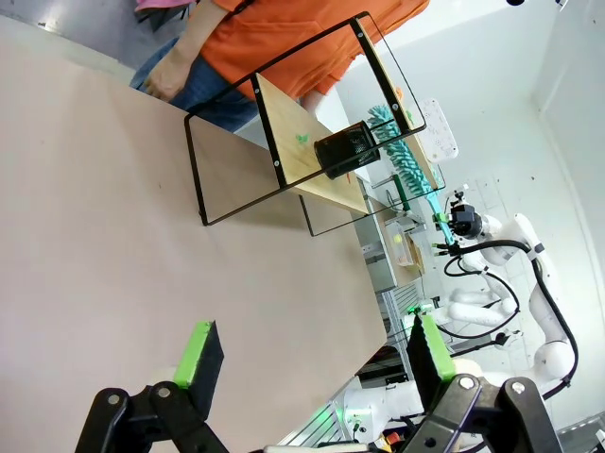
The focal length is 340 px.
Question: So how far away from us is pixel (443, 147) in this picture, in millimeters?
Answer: I'd say 657 millimeters.

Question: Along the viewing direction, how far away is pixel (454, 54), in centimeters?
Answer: Maybe 218.5 centimeters.

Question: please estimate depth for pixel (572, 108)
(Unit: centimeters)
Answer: 215.9 centimeters or so.

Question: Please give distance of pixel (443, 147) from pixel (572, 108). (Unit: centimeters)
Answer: ~268.9 centimeters

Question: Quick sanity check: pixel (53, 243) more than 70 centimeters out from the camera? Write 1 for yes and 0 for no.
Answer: 0

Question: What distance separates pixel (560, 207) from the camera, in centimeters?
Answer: Approximately 276.4 centimeters.

